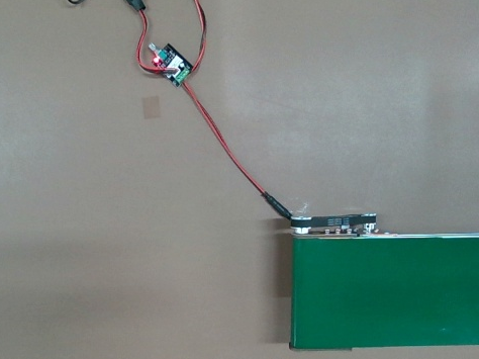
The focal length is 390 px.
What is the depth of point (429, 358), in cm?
59.7
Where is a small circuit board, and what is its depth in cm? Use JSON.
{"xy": [166, 58], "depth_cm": 53.0}
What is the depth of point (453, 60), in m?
0.53
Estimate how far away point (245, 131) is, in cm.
55.0
